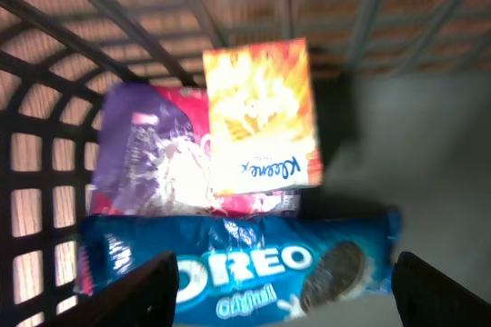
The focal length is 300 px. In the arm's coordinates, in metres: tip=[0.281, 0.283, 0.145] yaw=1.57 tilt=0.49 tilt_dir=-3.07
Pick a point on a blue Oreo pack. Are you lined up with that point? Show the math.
Blue Oreo pack: at (268, 266)
Spot straight below the gripper: (286, 229)
Offset right in the picture ≈ -0.009 m
Offset up in the picture ≈ -0.019 m
Picture right, in the arm's axes = (cos(yaw), sin(yaw)) = (cos(1.57), sin(1.57)) = (0.001, 1.000)
Picture up, in the arm's axes = (-sin(yaw), cos(yaw)) = (-1.000, 0.001)
Move = offset right × picture right + offset up × picture up = -0.009 × (0.001, 1.000) + (-0.019) × (-1.000, 0.001) = (0.019, -0.009) m
Goal = tip + move = (0.281, 0.283) + (0.019, -0.009) = (0.300, 0.274) m
Distance to move = √(0.019² + (-0.009)²) = 0.021 m
Lined up (within 0.02 m)? 0.021 ≥ 0.02, so no
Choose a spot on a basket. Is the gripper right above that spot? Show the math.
Basket: at (73, 45)
Spot straight below the gripper: (286, 229)
Offset right in the picture ≈ -0.105 m
Offset up in the picture ≈ 0.092 m
Picture right, in the arm's axes = (cos(yaw), sin(yaw)) = (cos(1.57), sin(1.57)) = (0.001, 1.000)
Picture up, in the arm's axes = (-sin(yaw), cos(yaw)) = (-1.000, 0.001)
Move = offset right × picture right + offset up × picture up = -0.105 × (0.001, 1.000) + 0.092 × (-1.000, 0.001) = (-0.092, -0.105) m
Goal = tip + move = (0.281, 0.283) + (-0.092, -0.105) = (0.189, 0.178) m
Distance to move = √((-0.092)² + (-0.105)²) = 0.140 m
Lined up (within 0.02 m)? 0.140 ≥ 0.02, so no
